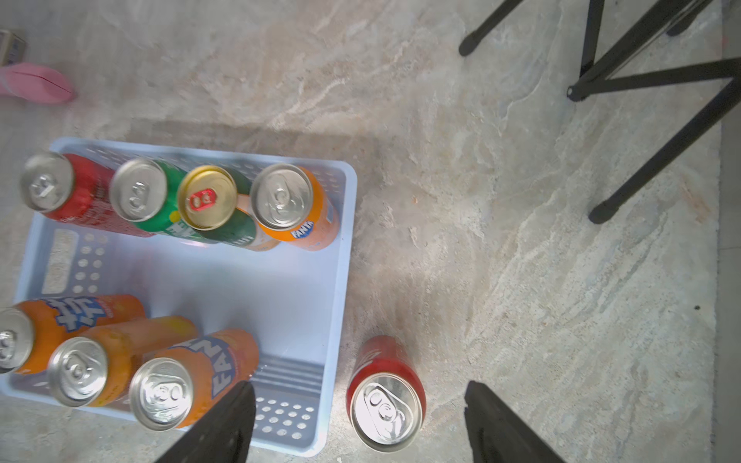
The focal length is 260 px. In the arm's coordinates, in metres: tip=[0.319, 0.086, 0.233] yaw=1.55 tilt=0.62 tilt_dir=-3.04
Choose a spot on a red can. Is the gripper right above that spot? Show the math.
Red can: pixel (387, 402)
Spot straight below the gripper: (376, 321)
Gap right in the image ≈ 0.011 m
Gap up in the image ≈ -0.044 m
Image right, in the arm's axes = (cos(yaw), sin(yaw)) = (cos(1.55), sin(1.55)) = (0.021, 1.000)
Image up, in the arm's axes = (-sin(yaw), cos(yaw)) = (-1.000, 0.021)
Move = gap right × image right + gap up × image up = 0.011 × (0.021, 1.000) + (-0.044) × (-1.000, 0.021) = (0.044, 0.010) m
New position = tip + move = (0.319, 0.086) + (0.044, 0.010) = (0.363, 0.096) m
Distance to move = √(0.044² + 0.010²) = 0.045 m
Lined up (within 0.02 m)? 0.045 ≥ 0.02, so no
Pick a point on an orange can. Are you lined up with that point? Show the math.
Orange can: pixel (181, 383)
Spot straight below the gripper: (376, 321)
Gap right in the image ≈ -0.157 m
Gap up in the image ≈ -0.036 m
Image right, in the arm's axes = (cos(yaw), sin(yaw)) = (cos(1.55), sin(1.55)) = (0.021, 1.000)
Image up, in the arm's axes = (-sin(yaw), cos(yaw)) = (-1.000, 0.021)
Move = gap right × image right + gap up × image up = -0.157 × (0.021, 1.000) + (-0.036) × (-1.000, 0.021) = (0.033, -0.158) m
New position = tip + move = (0.319, 0.086) + (0.033, -0.158) = (0.352, -0.072) m
Distance to move = √(0.033² + (-0.158)²) = 0.161 m
Lined up (within 0.02 m)? 0.161 ≥ 0.02, so no
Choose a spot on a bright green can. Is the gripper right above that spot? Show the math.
Bright green can: pixel (145, 182)
Spot straight below the gripper: (376, 321)
Gap right in the image ≈ -0.206 m
Gap up in the image ≈ 0.124 m
Image right, in the arm's axes = (cos(yaw), sin(yaw)) = (cos(1.55), sin(1.55)) = (0.021, 1.000)
Image up, in the arm's axes = (-sin(yaw), cos(yaw)) = (-1.000, 0.021)
Move = gap right × image right + gap up × image up = -0.206 × (0.021, 1.000) + 0.124 × (-1.000, 0.021) = (-0.128, -0.203) m
New position = tip + move = (0.319, 0.086) + (-0.128, -0.203) = (0.191, -0.117) m
Distance to move = √((-0.128)² + (-0.203)²) = 0.240 m
Lined up (within 0.02 m)? 0.240 ≥ 0.02, so no
